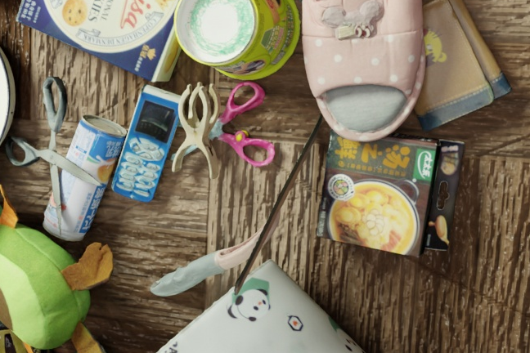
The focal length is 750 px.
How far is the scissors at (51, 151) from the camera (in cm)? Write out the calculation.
Edges: (49, 77), (66, 238)
Actual size across the line of sight ≈ 17.8 cm
Size in the image = sqrt((66 - 49)^2 + (238 - 77)^2) = 162 px
Depth = focal length * actual size / size in the image = 750 * 17.8 / 162 = 82.4 cm
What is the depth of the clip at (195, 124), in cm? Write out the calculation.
Edges: (187, 85), (177, 171)
Actual size across the line of sight ≈ 9.2 cm
Size in the image = sqrt((187 - 177)^2 + (171 - 85)^2) = 87 px
Depth = focal length * actual size / size in the image = 750 * 9.2 / 87 = 79.3 cm
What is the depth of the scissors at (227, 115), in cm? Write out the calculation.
Edges: (173, 155), (275, 154)
Actual size across the line of sight ≈ 10.8 cm
Size in the image = sqrt((275 - 173)^2 + (155 - 154)^2) = 102 px
Depth = focal length * actual size / size in the image = 750 * 10.8 / 102 = 79.4 cm
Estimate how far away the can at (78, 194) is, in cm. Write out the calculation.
Edges: (106, 119), (60, 239)
Actual size across the line of sight ≈ 14.2 cm
Size in the image = sqrt((106 - 60)^2 + (239 - 119)^2) = 129 px
Depth = focal length * actual size / size in the image = 750 * 14.2 / 129 = 82.6 cm
